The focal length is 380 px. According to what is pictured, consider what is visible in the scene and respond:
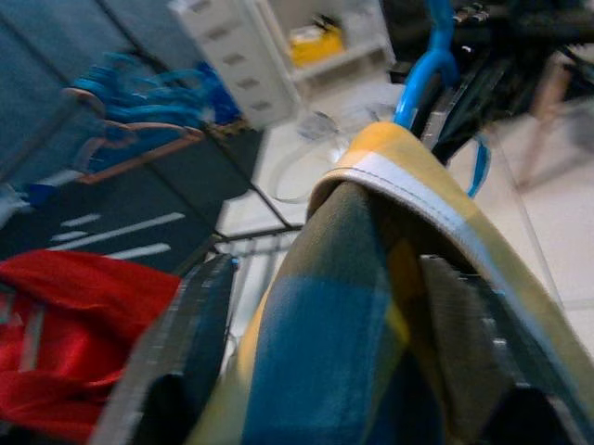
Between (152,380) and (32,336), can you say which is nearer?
(152,380)

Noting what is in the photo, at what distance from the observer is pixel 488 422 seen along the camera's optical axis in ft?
0.23

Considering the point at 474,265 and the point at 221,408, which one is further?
the point at 474,265

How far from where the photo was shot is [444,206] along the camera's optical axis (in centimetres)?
10.3

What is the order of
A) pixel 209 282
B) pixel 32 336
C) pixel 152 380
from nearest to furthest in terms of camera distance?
1. pixel 152 380
2. pixel 209 282
3. pixel 32 336

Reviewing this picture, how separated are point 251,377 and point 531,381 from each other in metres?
0.05

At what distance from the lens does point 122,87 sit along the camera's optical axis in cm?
76.7

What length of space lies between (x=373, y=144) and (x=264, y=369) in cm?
7.2

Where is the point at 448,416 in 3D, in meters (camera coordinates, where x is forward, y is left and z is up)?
(0.088, -0.034, -0.046)

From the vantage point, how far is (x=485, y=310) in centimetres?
7.8

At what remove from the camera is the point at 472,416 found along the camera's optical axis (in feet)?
0.25

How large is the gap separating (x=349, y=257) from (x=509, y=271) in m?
0.04

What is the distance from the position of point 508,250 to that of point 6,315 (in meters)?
0.64

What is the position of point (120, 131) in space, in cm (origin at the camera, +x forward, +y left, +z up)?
(76.6, 37.0, 18.5)

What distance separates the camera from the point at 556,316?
0.346 ft

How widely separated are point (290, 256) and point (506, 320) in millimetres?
52

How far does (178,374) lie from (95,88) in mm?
802

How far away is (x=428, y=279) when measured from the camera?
0.332ft

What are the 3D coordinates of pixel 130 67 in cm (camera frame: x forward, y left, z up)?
(79.1, 36.2, 32.7)

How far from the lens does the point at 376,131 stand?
4.82 inches

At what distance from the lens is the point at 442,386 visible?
96 millimetres

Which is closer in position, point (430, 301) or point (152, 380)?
point (152, 380)

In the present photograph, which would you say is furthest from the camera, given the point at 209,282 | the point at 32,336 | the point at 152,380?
the point at 32,336
